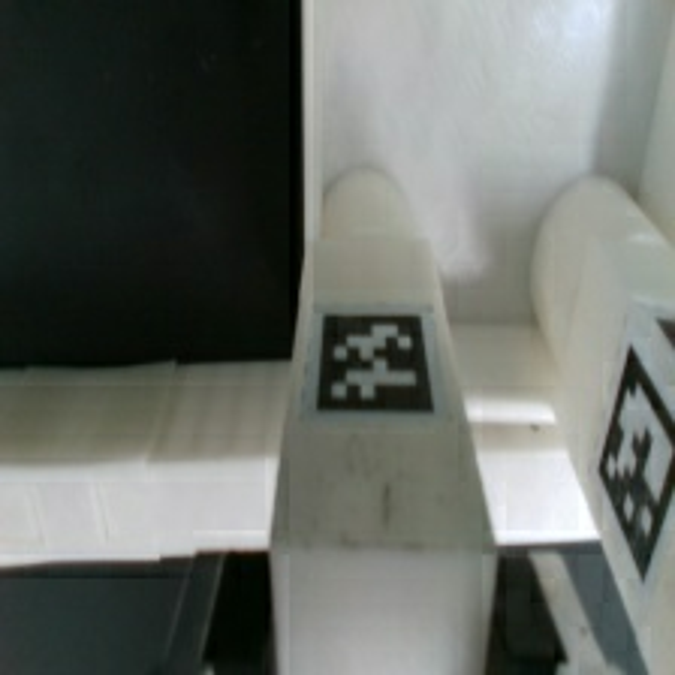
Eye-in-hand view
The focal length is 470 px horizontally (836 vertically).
Of the long white border rail at (152, 453) and the bar at (378, 363), the one nearer the lens is the bar.
The bar at (378, 363) and the long white border rail at (152, 453) are 3 in apart.
The camera depth at point (423, 501) is 3 in.
distance from point (414, 248) to point (140, 456) is roughly 3 in
Along the camera's viewing axis, point (242, 625) is 3 in out.
The z-distance from the camera to point (414, 248) is 4 in.
Judging by eye, point (513, 432) is 5 in from the camera.
